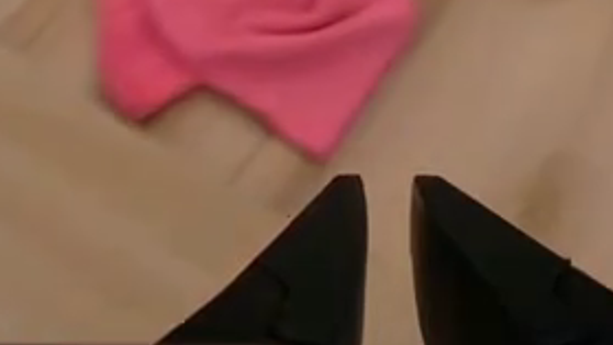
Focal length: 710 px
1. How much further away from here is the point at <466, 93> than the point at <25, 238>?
Around 4.5 inches
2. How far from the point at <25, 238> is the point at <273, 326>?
Around 13.1 inches
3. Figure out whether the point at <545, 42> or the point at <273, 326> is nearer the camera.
The point at <273, 326>
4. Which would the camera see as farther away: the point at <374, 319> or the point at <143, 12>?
The point at <143, 12>
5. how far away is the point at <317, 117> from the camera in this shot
Around 17.9 inches
